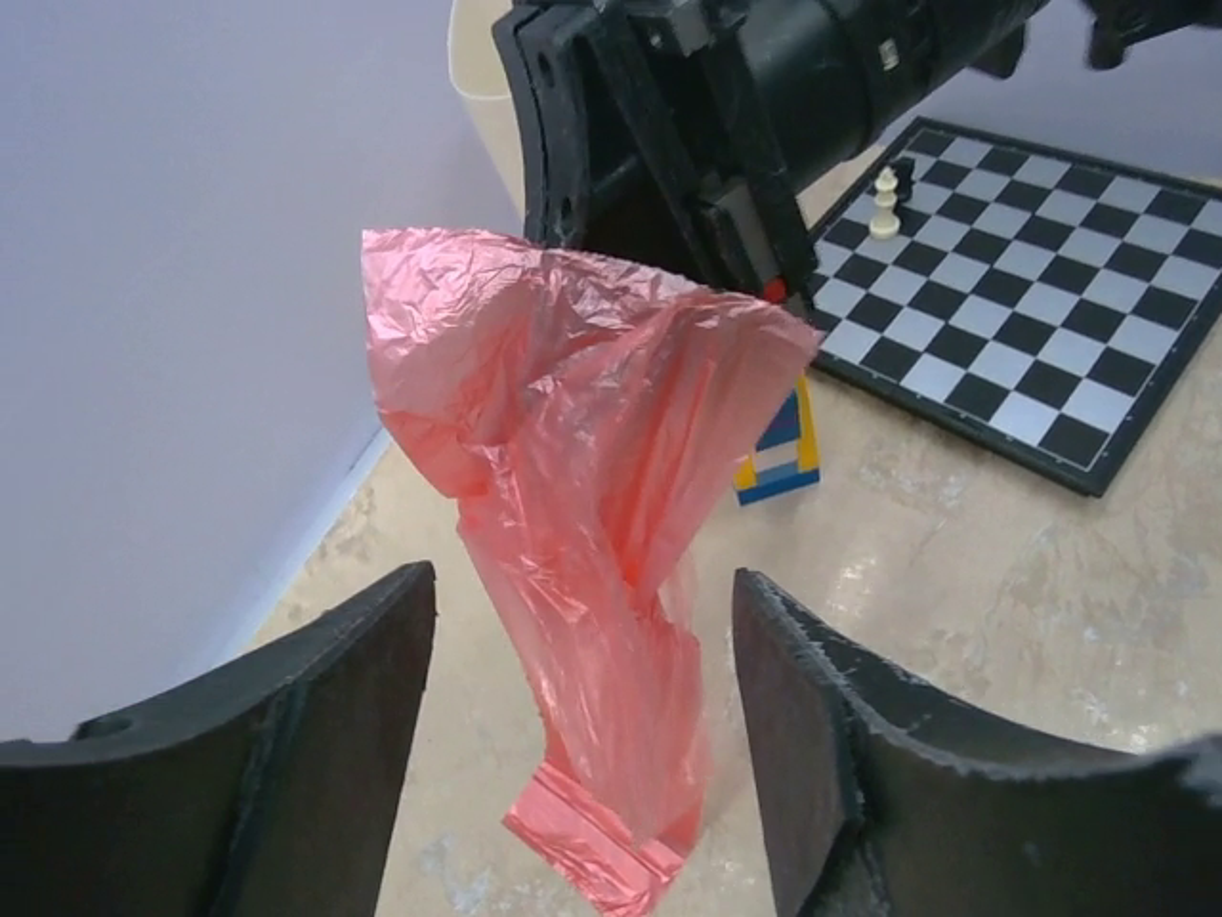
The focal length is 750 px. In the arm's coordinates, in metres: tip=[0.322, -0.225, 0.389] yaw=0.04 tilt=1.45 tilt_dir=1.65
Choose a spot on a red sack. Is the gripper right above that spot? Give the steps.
Red sack: at (587, 514)
Going straight down, the gripper lands at: (774, 843)
Error right in the image: about -0.007 m
Error up in the image: about 0.030 m
Image right, in the arm's axes = (cos(yaw), sin(yaw)) = (cos(0.04), sin(0.04)) = (0.999, 0.040)
Image up, in the arm's axes = (-sin(yaw), cos(yaw)) = (-0.040, 0.999)
Move = error right * image right + error up * image up = -0.007 * (0.999, 0.040) + 0.030 * (-0.040, 0.999) = (-0.008, 0.030) m
Target = tip + move = (0.322, -0.225) + (-0.008, 0.030) = (0.314, -0.195) m
Length of the move = sqrt((-0.008)^2 + 0.030^2) = 0.031 m
Lined up (within 0.02 m)? 0.031 >= 0.02, so no
